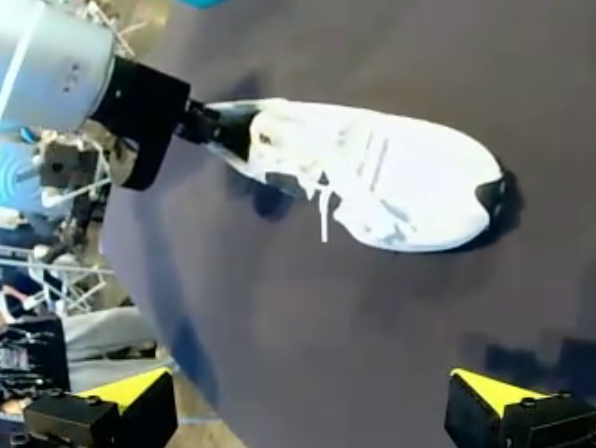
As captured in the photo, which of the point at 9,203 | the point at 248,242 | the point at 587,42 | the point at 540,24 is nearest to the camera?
the point at 587,42

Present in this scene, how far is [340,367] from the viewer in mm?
344

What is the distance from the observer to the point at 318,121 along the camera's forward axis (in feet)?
0.957

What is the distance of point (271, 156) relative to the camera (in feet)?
1.027

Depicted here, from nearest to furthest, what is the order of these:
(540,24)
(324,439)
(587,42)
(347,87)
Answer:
(587,42) < (540,24) < (324,439) < (347,87)

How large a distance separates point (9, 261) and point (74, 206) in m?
2.203

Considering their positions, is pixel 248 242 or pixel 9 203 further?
pixel 9 203

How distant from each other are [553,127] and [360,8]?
0.267 metres

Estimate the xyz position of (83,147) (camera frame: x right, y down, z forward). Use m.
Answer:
(-1.533, -0.559, 2.377)

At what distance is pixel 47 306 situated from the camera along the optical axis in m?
3.212

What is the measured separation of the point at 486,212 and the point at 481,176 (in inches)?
0.95

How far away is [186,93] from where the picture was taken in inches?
12.38

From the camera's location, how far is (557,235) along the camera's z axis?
224 millimetres

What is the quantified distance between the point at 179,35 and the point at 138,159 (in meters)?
0.630

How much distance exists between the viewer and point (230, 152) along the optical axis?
347 millimetres

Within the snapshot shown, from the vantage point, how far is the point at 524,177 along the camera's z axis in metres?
0.247

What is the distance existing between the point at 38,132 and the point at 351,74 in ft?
10.836

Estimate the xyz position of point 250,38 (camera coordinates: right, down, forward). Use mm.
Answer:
(-78, -294, 550)

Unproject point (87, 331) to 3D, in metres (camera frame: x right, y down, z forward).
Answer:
(-0.984, 0.489, 1.525)

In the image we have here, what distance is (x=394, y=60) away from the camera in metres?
0.348

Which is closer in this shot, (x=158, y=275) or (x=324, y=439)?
(x=324, y=439)

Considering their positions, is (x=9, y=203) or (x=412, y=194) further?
(x=9, y=203)

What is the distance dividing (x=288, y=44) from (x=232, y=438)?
1.827 metres
